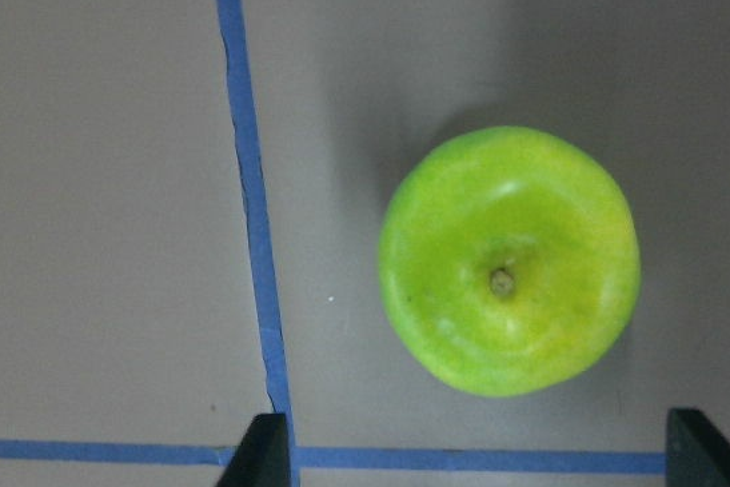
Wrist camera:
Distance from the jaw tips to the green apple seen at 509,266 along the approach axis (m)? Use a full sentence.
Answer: The approach depth from the fingertips to the green apple seen at 509,266 is about 0.009m.
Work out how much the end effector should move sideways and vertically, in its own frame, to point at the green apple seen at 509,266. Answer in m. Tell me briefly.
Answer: It's 0.010m right and 0.040m up.
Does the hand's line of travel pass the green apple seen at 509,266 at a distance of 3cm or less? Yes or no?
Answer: No
